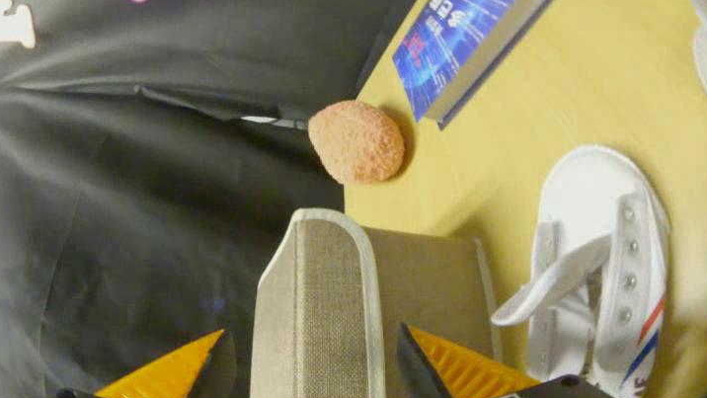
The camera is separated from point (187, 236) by 593 millimeters.
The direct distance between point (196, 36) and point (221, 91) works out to 184 millimeters.
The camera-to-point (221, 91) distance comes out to 725 millimeters.
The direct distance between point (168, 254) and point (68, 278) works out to 243 millimeters.
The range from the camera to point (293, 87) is 740 millimeters.
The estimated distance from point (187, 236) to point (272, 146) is 331 millimeters.
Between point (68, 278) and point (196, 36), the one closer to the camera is point (68, 278).
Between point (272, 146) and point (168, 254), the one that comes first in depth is point (168, 254).
